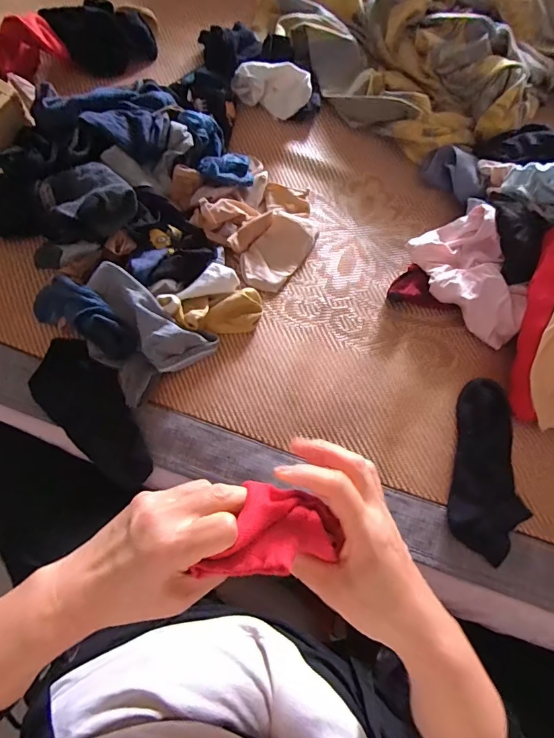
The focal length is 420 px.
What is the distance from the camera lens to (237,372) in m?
0.535

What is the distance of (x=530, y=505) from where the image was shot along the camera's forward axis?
48.4cm

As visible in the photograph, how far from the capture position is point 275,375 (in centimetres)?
53.6

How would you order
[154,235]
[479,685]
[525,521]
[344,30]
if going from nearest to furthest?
[479,685], [525,521], [154,235], [344,30]

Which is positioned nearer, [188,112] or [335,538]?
[335,538]

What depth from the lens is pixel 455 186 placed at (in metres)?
0.597

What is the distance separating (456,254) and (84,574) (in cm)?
55.6

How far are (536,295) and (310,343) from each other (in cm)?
27.6

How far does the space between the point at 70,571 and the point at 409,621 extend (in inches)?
8.93

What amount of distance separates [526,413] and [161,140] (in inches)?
22.47

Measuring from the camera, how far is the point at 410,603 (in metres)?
0.275

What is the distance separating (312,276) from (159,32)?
532mm

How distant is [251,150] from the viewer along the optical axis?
2.152 ft

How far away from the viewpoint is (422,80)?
678 mm

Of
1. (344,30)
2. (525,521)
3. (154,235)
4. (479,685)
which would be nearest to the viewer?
(479,685)

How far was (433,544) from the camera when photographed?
1.564ft

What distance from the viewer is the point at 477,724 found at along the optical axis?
0.264 metres

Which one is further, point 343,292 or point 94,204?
point 343,292

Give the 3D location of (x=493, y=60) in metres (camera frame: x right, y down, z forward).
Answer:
(0.313, -0.446, 0.604)

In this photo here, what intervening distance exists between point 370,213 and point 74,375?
1.551 ft

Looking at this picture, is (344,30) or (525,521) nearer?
(525,521)

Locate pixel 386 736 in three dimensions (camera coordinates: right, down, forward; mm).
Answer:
(104, 349, 397)

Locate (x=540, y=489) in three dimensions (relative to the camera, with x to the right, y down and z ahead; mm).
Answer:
(310, 142, 492)
